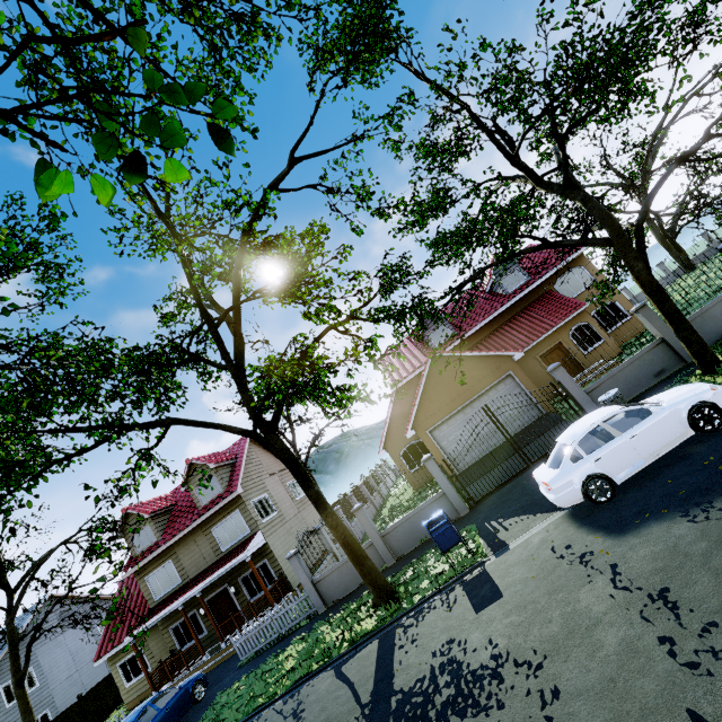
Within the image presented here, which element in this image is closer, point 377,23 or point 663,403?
point 663,403

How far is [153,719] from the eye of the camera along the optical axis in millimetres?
12273

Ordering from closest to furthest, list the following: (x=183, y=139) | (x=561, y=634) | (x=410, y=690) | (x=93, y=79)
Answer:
(x=183, y=139) < (x=561, y=634) < (x=410, y=690) < (x=93, y=79)

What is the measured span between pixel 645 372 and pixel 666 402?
5.66 meters

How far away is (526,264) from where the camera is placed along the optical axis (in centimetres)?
2597

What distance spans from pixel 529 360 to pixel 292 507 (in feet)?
58.0

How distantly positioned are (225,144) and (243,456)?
22783mm

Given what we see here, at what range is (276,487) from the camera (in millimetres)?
23859

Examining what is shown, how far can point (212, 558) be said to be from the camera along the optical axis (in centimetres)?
1992

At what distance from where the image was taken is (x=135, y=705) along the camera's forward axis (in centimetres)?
2075

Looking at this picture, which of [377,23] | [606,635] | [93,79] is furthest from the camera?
[377,23]

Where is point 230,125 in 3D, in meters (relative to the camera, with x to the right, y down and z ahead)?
(-2.73, -4.93, 7.57)

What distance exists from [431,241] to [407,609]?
19293 millimetres

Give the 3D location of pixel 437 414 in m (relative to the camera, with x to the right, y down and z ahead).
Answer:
(3.86, 2.71, 18.28)

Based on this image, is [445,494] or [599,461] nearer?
[599,461]

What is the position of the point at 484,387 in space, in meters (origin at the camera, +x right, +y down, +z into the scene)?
(6.15, 1.32, 17.97)

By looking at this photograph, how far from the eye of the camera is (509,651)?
5.94 meters

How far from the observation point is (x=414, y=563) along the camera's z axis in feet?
40.0

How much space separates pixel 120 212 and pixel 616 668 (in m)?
16.7

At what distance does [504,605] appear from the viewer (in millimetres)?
7145

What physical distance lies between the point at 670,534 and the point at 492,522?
5638 millimetres

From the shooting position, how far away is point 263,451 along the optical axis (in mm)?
25484

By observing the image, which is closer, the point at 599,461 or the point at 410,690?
the point at 410,690
